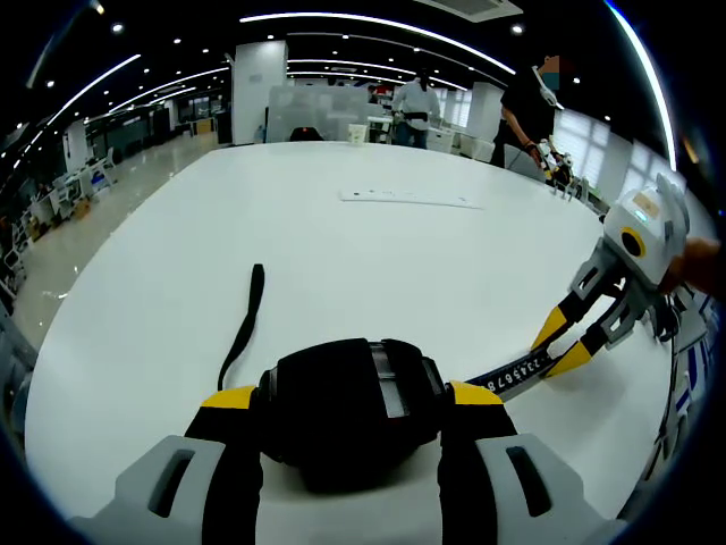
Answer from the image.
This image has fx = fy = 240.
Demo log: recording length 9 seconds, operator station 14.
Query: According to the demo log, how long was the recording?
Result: The recording was 9 seconds long.
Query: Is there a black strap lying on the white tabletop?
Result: Yes, a black strap is lying on the tabletop.
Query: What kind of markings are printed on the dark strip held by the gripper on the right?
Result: The dark strip is printed with white numbers.
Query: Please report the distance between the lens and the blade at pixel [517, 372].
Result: 15.3 centimeters
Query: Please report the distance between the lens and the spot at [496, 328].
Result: 21.0 centimeters
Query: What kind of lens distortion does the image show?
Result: The image has a strong fisheye distortion that curves straight lines and darkens the corners.
